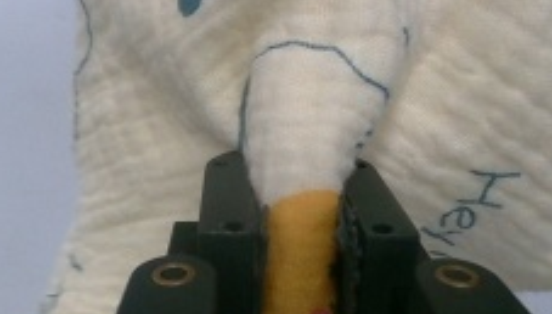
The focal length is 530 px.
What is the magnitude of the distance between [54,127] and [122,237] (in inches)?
3.37

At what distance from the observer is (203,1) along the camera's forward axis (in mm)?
118

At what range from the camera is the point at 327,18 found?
0.344 feet

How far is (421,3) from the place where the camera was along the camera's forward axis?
12.1 cm

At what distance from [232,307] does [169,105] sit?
6.8cm

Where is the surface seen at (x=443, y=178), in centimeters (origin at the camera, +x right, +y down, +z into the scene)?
(3.9, 0.5, 12.4)

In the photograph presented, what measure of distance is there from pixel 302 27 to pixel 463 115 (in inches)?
1.72

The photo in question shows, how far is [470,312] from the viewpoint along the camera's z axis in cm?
6.9

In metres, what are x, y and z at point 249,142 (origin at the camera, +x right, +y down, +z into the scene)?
(-0.006, -0.003, 0.108)

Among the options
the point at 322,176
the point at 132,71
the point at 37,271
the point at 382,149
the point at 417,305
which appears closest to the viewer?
the point at 417,305

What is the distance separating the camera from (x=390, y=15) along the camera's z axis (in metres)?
0.11

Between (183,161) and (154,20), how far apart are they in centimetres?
3.5

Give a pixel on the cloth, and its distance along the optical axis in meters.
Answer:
(319,88), 0.102 meters

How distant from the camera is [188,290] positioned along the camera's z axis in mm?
72

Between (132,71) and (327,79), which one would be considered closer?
(327,79)

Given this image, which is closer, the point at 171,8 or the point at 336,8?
the point at 336,8

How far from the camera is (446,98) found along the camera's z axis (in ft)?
0.40

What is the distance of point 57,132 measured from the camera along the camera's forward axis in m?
0.21
